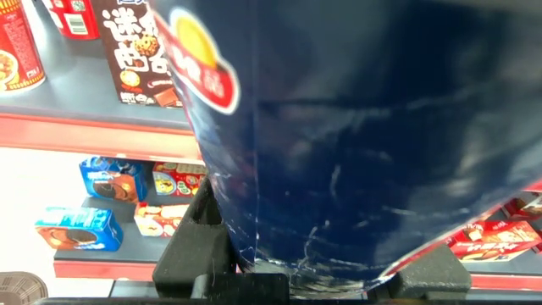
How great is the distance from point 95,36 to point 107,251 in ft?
1.42

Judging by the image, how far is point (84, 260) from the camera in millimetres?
574

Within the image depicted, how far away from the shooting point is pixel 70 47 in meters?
0.41

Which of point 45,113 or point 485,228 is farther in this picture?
point 485,228

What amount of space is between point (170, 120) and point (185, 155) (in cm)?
4.5

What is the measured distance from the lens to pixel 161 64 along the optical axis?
0.998ft

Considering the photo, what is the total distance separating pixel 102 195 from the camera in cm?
67.2

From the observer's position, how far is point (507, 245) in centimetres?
66.8

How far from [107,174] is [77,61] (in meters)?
0.33

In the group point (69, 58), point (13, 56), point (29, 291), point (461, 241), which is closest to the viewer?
point (29, 291)

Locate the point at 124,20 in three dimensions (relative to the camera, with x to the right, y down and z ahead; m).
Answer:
(-0.144, -0.132, 0.271)

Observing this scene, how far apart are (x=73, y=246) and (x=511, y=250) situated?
102.4 centimetres

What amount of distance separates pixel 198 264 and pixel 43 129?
1.126 ft

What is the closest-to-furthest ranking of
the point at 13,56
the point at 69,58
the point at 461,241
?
1. the point at 13,56
2. the point at 69,58
3. the point at 461,241

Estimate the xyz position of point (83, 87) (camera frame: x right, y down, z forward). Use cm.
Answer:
(-23.8, -8.6, 34.9)

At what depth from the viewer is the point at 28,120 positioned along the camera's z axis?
306mm

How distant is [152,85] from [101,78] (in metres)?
0.10

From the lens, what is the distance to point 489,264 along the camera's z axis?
2.363 feet

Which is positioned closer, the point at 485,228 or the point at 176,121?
the point at 176,121

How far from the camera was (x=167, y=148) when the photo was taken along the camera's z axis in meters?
0.33

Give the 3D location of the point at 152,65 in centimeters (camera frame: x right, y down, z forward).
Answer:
(-13.1, -9.9, 30.5)

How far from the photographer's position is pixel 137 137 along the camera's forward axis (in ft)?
1.06

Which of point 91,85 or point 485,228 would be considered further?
point 485,228
